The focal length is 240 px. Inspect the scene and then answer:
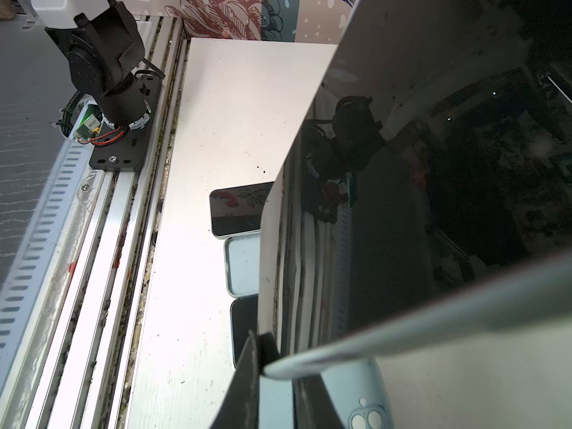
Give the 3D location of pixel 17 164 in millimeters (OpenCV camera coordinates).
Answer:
(-386, -67, 330)

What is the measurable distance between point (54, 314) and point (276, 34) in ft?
2.184

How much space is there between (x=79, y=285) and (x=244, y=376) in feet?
1.032

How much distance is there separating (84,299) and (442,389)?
0.416m

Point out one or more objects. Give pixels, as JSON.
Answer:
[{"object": "glossy screen", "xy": [455, 167]}]

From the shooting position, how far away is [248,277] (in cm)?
29.7

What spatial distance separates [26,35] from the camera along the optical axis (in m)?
0.451

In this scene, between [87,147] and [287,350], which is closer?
[287,350]

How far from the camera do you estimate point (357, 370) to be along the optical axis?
0.270m

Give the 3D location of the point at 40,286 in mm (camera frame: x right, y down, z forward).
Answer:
(-285, 78, 270)

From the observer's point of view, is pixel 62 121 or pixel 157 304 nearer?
pixel 157 304

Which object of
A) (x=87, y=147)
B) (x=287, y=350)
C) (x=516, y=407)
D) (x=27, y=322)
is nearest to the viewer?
(x=287, y=350)

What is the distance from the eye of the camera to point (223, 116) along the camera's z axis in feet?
1.382

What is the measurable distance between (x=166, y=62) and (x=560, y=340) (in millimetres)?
737

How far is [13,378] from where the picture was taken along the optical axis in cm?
23.1

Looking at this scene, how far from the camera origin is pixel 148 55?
0.473 m

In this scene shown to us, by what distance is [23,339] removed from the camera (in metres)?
0.246

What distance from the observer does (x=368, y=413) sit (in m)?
0.255
